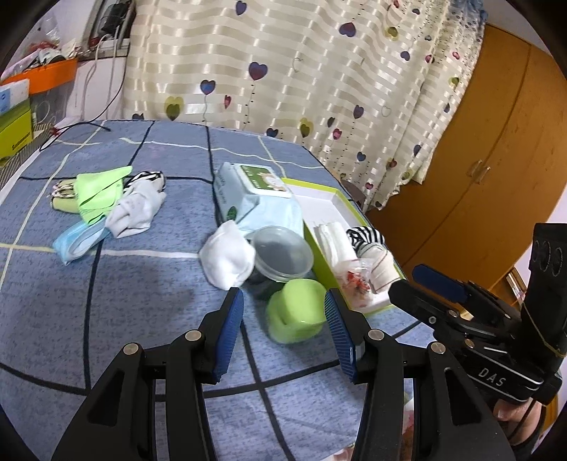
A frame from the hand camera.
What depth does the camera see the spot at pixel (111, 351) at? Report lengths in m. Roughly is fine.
0.13 meters.
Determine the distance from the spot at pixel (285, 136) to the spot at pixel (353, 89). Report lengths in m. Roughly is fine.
0.34 meters.
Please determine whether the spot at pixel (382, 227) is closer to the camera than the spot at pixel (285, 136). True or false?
False.
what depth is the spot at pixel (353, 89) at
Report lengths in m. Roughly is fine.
0.66 meters.
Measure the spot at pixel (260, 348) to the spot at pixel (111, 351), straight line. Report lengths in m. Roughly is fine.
0.15 meters.
